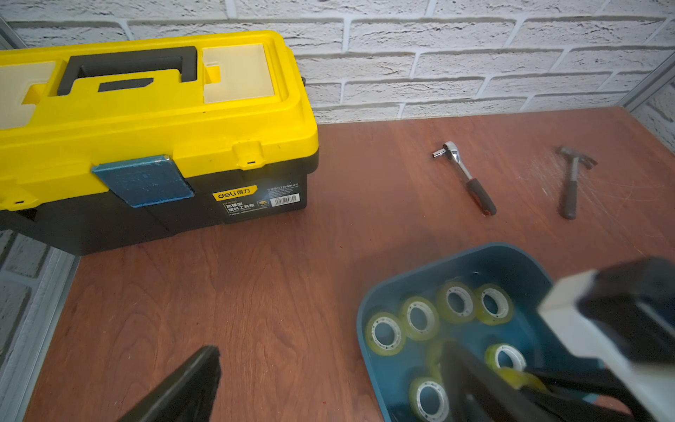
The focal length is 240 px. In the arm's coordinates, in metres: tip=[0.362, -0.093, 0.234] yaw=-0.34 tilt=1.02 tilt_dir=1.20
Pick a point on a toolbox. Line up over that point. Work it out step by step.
Toolbox: pixel (158, 138)
Spot straight below the gripper: (324, 365)
Offset right in the picture ≈ -0.157 m
Offset up in the picture ≈ 0.165 m
Picture right, in the arm's axes = (cos(yaw), sin(yaw)) = (cos(-0.34), sin(-0.34)) = (0.943, -0.333)
Picture up, in the arm's axes = (-sin(yaw), cos(yaw)) = (0.333, 0.943)
Move = offset right × picture right + offset up × picture up = -0.157 × (0.943, -0.333) + 0.165 × (0.333, 0.943) = (-0.093, 0.208) m
Target = tip + move = (0.362, -0.093) + (-0.093, 0.208) = (0.269, 0.115) m
Distance to move = √((-0.093)² + 0.208²) = 0.228 m
Lined up before the move (within 0.02 m)? 0.228 ≥ 0.02, so no
